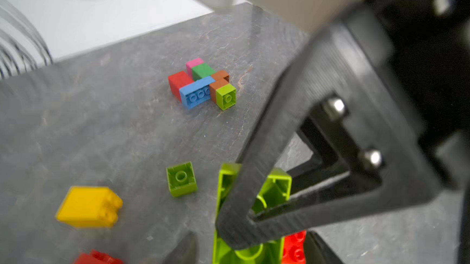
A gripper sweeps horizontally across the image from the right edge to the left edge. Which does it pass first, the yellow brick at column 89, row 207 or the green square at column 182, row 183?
the green square

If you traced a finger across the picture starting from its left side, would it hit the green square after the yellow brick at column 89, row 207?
yes

